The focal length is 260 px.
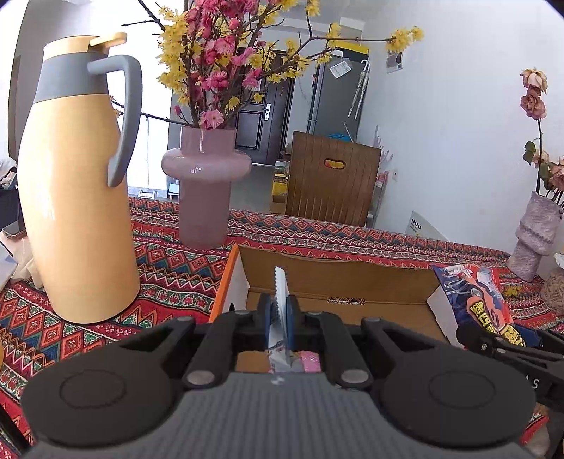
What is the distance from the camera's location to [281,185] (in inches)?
91.99

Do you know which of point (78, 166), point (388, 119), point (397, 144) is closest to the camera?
point (78, 166)

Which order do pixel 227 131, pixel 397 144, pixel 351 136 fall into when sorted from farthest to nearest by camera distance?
pixel 351 136 → pixel 397 144 → pixel 227 131

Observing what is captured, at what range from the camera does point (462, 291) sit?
18.2 cm

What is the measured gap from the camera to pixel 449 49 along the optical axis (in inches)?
38.99

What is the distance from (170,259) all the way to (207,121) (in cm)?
21.5

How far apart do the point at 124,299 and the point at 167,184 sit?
2626 millimetres

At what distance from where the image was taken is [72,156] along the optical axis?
0.571ft

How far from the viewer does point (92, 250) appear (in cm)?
21.9

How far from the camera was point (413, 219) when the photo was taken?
1453 millimetres

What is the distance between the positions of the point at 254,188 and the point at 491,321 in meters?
3.308

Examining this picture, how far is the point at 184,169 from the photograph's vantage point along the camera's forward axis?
1.197 ft

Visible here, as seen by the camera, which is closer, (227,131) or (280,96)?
(227,131)

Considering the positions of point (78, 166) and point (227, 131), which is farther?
point (227, 131)

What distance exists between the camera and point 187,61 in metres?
0.249

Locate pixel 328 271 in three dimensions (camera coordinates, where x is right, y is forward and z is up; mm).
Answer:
(65, 338, -47)

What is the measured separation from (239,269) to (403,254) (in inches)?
15.30

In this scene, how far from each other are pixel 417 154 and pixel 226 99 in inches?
59.89

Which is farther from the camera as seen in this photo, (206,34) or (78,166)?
(206,34)

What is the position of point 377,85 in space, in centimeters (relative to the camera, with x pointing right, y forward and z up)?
(99.1, 219.9, 149.4)

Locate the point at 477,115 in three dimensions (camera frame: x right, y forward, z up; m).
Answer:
(0.929, 0.872, 0.557)

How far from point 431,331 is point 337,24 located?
474mm

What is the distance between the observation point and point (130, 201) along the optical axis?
1.876 ft
